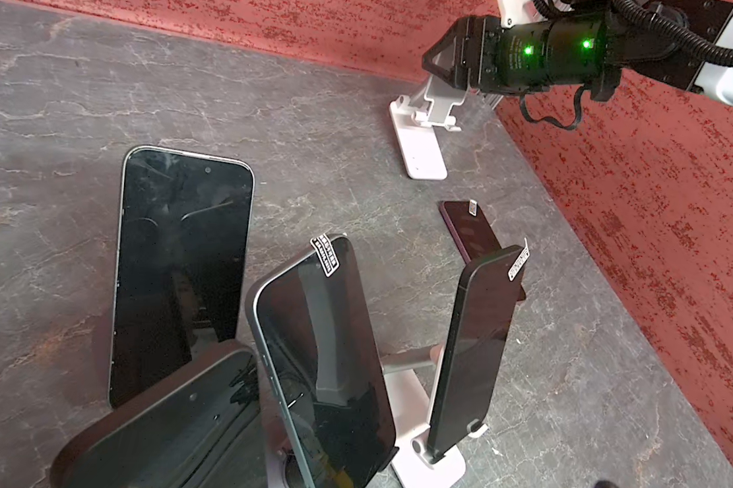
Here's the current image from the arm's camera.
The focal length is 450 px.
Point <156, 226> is 0.113 meters above the table.
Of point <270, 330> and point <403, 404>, point <270, 330> is higher.
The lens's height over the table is 0.327 meters.
